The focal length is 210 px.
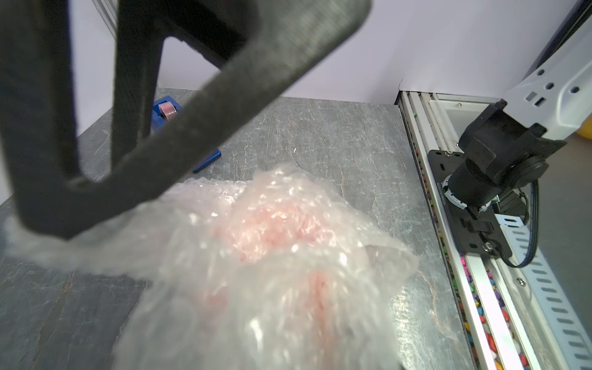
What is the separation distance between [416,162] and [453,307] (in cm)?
23.6

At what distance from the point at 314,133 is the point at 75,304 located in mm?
444

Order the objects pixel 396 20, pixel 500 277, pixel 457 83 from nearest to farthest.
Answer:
pixel 500 277 → pixel 396 20 → pixel 457 83

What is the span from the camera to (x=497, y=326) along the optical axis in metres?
0.245

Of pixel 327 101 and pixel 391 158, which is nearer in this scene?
pixel 391 158

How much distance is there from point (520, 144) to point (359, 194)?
196 mm

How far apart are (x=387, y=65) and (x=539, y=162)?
0.372m

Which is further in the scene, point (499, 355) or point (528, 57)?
point (528, 57)

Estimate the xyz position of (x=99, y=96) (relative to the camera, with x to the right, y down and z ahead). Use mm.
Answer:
(-479, -194, 499)

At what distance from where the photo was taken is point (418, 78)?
0.523 m

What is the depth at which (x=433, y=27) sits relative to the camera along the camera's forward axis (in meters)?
0.447

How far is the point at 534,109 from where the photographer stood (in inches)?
8.36

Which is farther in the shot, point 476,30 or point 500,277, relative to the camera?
point 476,30

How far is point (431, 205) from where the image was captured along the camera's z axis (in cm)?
34.1

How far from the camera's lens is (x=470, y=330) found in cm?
24.5

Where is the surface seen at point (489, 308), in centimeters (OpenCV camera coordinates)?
(23.8, 14.6, 25.5)

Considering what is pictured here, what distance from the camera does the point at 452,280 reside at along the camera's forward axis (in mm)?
276

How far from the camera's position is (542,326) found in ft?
0.806

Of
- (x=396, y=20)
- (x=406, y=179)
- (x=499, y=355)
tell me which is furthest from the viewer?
(x=396, y=20)

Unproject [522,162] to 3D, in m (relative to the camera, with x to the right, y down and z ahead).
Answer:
(0.258, -0.021, 0.237)

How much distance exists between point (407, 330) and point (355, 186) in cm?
20.1

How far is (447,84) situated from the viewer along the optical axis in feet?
1.752

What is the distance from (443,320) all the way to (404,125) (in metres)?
0.361
